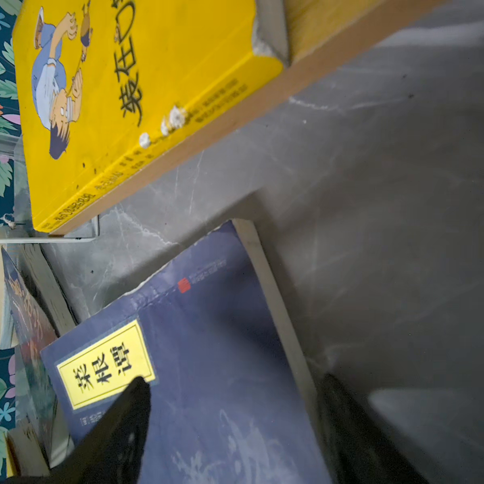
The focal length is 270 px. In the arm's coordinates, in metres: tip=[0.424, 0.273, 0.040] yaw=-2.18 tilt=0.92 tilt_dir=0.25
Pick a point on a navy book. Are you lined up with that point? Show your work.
Navy book: pixel (204, 356)
Where the gripper would land if it went straight down: (252, 377)
Offset right in the picture ≈ -0.025 m
Offset up in the picture ≈ 0.002 m
Picture right, in the arm's axes = (cos(yaw), sin(yaw)) = (cos(-2.18), sin(-2.18)) = (-0.572, -0.820)
Picture up, in the arm's axes = (-sin(yaw), cos(yaw)) = (0.820, -0.572)
Move = offset right × picture right + offset up × picture up = -0.025 × (-0.572, -0.820) + 0.002 × (0.820, -0.572) = (0.016, 0.019) m
Target = tip + move = (0.424, 0.273) + (0.016, 0.019) = (0.440, 0.292) m
Distance to move = √(0.016² + 0.019²) = 0.025 m
Lined up (within 0.02 m)? 0.025 ≥ 0.02, so no
